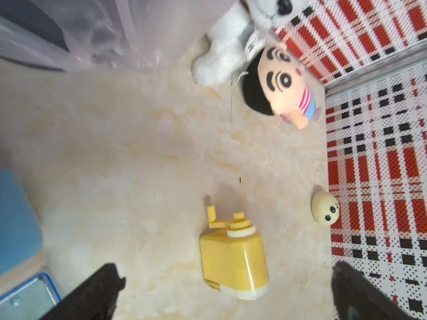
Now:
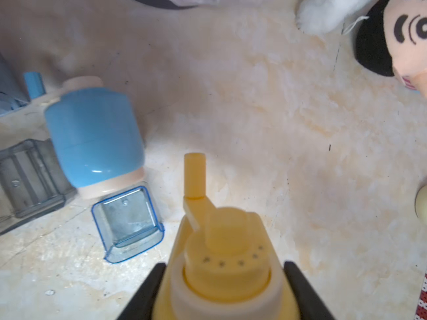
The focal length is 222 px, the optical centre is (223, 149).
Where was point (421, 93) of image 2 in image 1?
[295, 125]
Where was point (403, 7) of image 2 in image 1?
[269, 66]
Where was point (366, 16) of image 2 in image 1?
[246, 71]
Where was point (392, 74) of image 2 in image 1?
[272, 113]
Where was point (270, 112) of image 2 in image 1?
[182, 158]
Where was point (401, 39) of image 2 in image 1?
[272, 89]
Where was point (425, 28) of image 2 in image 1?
[286, 80]
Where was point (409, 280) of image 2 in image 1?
[323, 277]
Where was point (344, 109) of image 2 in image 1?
[245, 145]
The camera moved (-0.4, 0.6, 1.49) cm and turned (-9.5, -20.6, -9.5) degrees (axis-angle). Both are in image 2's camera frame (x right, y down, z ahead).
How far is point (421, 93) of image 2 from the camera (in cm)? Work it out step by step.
Same point in image 1: (295, 125)
Lens distortion: small
Corrected for the turn = (295, 125) rotated by (9.5, 20.6, 9.5) degrees = (412, 100)
Shift in x = 412 - 421 = -9 px, too small to triangulate
Depth ≈ 32.5 cm
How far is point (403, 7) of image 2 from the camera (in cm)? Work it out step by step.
Same point in image 1: (269, 66)
Lens distortion: small, but non-square pixels can throw off triangulation
Depth ≈ 27.7 cm
